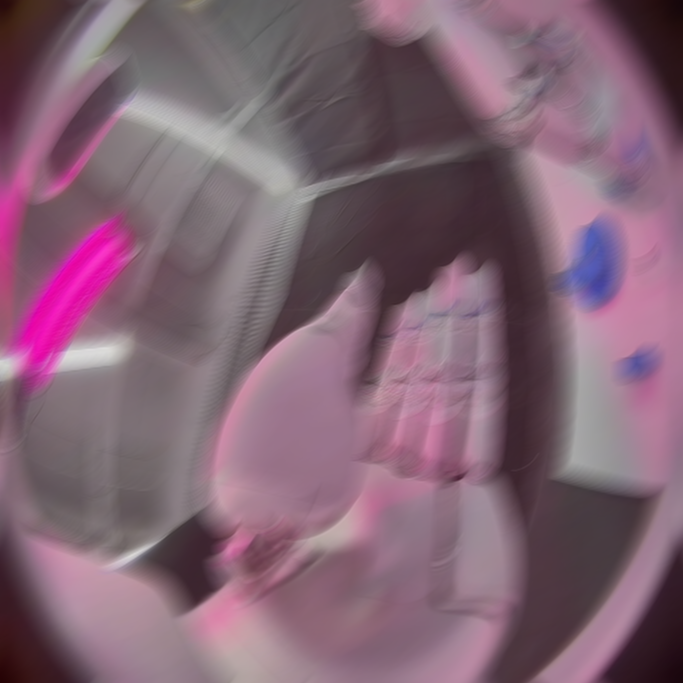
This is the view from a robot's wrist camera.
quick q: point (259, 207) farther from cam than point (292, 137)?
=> Yes.
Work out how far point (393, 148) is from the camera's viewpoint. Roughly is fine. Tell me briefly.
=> Close to 104 cm.
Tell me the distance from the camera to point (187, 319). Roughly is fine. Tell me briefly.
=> Looks like 157 cm.
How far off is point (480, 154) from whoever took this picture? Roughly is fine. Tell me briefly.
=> Somewhere near 73 cm.
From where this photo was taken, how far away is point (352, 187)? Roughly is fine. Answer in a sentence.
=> The depth is 125 cm.
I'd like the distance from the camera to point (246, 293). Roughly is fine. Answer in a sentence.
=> The depth is 181 cm.
